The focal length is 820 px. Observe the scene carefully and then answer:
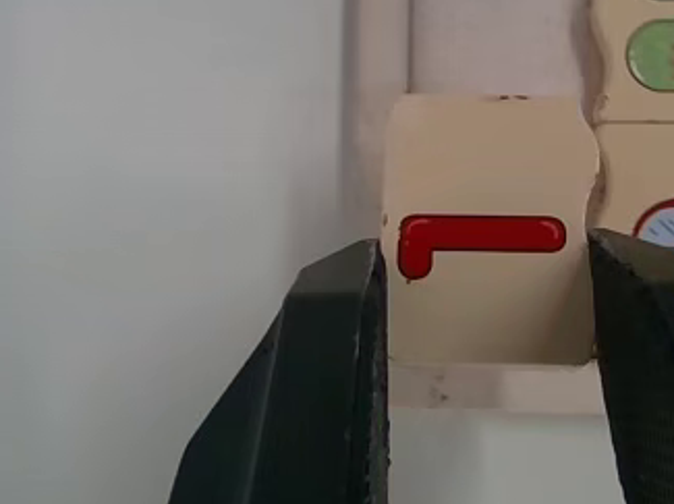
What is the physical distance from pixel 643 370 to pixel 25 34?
10.8 centimetres

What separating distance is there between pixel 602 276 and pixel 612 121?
0.120 feet

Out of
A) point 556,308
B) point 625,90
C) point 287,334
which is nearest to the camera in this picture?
point 287,334

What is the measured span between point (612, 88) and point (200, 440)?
0.08 meters

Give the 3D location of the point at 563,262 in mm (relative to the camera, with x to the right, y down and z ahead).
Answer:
(27, 1, 95)

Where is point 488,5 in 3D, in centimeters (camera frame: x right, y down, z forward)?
(2.3, -3.8, 12.2)

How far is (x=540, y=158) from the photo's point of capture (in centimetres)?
9.7

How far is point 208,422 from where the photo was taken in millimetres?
71

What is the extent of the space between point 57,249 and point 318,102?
0.156 feet

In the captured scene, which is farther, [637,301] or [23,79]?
[23,79]

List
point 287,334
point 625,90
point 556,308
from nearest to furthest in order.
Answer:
point 287,334
point 556,308
point 625,90

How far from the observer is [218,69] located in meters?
0.13

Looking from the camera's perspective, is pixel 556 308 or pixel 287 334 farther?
pixel 556 308

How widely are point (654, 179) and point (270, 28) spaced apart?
0.208 feet

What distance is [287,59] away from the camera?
127 millimetres

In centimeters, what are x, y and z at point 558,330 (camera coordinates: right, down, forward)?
(2.6, 0.9, 9.7)

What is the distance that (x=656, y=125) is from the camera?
4.63 inches

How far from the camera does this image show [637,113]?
0.387 feet

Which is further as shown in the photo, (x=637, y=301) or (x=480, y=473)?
(x=480, y=473)

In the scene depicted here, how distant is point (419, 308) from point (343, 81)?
44mm

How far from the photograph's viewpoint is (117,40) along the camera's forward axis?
132 mm

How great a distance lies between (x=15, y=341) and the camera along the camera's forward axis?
13.5cm

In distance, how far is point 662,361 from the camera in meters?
0.07
